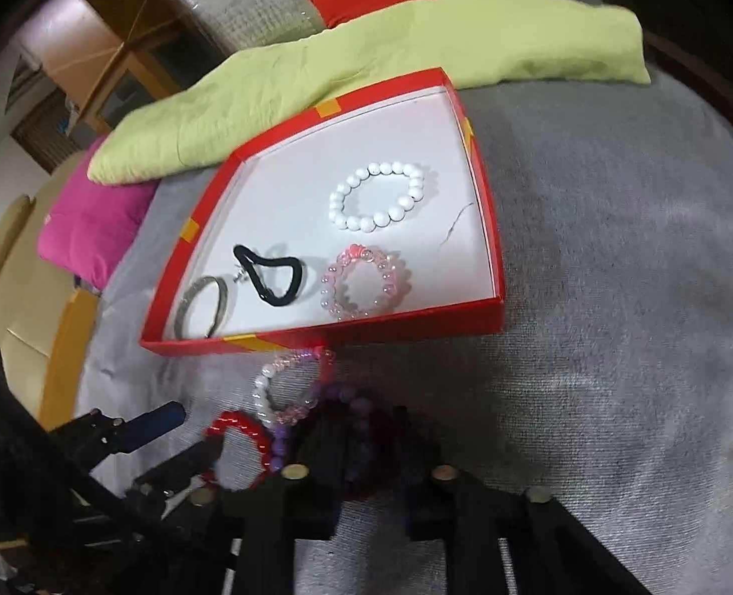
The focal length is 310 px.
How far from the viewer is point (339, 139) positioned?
0.268 meters

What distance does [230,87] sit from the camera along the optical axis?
348 millimetres

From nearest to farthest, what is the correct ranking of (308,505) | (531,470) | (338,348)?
(308,505) → (531,470) → (338,348)

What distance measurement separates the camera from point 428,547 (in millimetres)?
91

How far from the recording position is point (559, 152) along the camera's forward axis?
6.66 inches

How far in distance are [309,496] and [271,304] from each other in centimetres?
13.2

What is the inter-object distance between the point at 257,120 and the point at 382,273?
0.309 metres

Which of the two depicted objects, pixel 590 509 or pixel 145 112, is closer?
pixel 590 509

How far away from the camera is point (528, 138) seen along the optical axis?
0.186 metres

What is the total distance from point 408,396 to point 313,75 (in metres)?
0.364

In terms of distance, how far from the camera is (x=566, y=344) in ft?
0.367

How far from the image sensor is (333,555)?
0.334ft

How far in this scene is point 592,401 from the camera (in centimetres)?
9.5

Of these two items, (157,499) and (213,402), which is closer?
(157,499)

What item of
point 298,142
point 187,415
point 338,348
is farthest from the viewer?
point 298,142

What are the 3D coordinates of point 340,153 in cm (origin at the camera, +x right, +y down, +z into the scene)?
(-2.3, -12.8, 25.2)

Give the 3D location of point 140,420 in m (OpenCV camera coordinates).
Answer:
(-0.144, 0.073, 0.144)

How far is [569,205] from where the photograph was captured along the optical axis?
14.5 centimetres

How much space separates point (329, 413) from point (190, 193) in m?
0.438

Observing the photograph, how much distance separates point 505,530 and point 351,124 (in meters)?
0.328

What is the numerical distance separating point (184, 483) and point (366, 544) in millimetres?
100

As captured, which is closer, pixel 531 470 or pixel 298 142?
pixel 531 470

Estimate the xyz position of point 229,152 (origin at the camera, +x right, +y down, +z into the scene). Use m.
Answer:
(-0.186, -0.205, 0.363)
